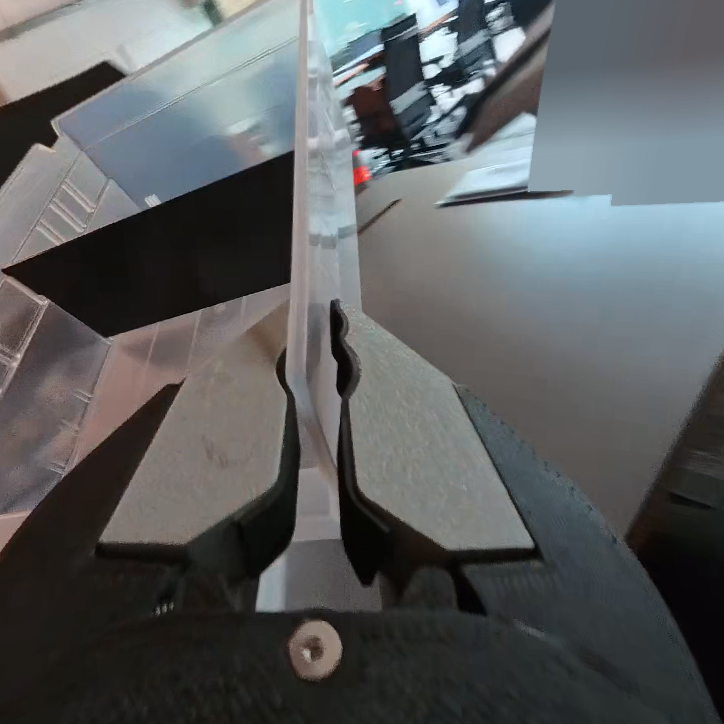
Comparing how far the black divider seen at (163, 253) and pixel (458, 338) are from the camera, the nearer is the black divider seen at (163, 253).
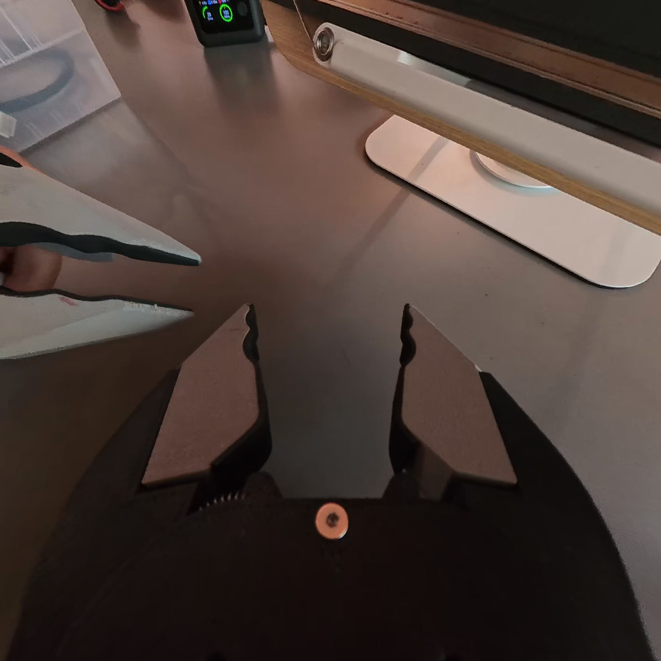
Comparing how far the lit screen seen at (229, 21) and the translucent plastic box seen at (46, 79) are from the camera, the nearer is the translucent plastic box.
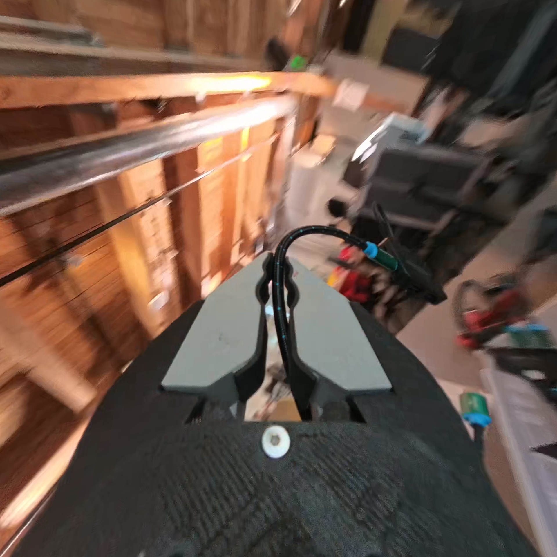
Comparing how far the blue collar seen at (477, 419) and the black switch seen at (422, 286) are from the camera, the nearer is the black switch.
